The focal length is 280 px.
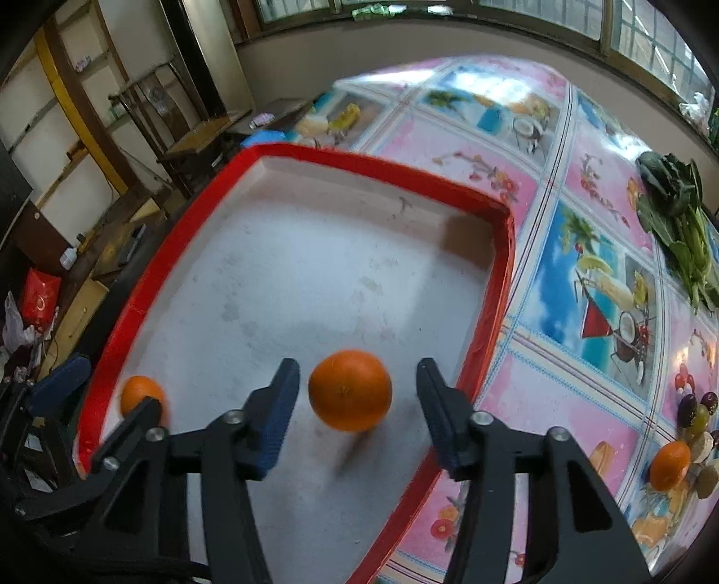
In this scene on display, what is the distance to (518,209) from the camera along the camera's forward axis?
166 millimetres

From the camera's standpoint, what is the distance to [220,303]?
6.09 inches

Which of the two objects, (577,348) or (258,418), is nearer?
(258,418)

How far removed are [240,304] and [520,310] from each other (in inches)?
6.45

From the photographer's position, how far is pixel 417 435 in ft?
0.37

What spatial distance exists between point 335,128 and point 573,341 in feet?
0.77

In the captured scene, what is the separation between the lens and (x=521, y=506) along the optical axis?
3.51 inches

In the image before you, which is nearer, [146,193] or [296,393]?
[296,393]

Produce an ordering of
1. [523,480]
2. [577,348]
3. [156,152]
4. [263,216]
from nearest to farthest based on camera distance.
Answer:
[523,480] → [577,348] → [263,216] → [156,152]

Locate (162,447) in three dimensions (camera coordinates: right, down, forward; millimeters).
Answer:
(-57, 45, 58)

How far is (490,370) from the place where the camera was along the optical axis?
0.13m

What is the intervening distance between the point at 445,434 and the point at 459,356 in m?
0.06

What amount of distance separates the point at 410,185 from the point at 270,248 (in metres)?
0.10

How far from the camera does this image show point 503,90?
0.19m

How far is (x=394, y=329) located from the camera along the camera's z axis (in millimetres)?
137

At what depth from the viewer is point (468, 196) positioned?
0.462 ft

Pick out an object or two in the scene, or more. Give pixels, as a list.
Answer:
- floral oilcloth [584,189]

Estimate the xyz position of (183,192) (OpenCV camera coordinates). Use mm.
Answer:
(-960, -571, 1238)
